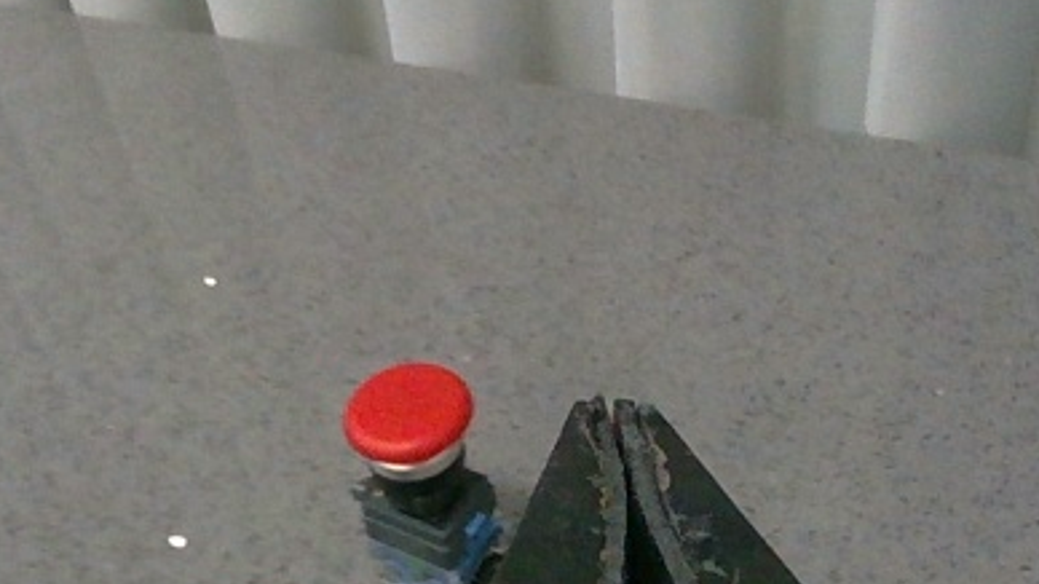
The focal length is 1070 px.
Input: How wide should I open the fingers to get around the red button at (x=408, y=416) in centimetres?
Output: 3.8
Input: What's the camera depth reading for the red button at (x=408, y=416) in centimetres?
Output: 30.8
